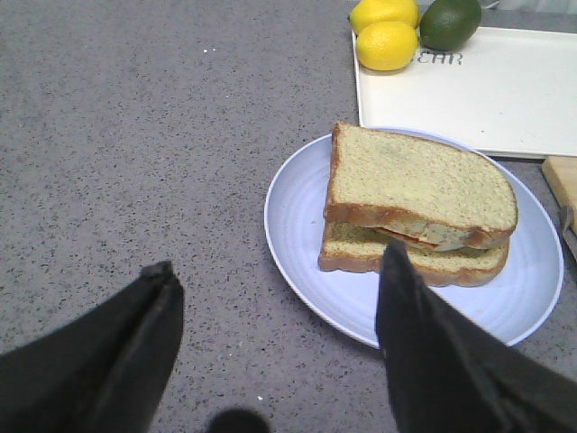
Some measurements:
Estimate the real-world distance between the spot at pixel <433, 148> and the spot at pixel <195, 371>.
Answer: 24.9 centimetres
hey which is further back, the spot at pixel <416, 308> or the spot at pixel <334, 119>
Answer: the spot at pixel <334, 119>
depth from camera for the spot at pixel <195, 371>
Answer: 28.4 centimetres
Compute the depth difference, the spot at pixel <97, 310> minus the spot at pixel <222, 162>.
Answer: -33.7 centimetres
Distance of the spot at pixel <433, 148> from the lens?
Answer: 36.7 centimetres
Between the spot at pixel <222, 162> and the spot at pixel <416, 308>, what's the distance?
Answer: 34.4 centimetres
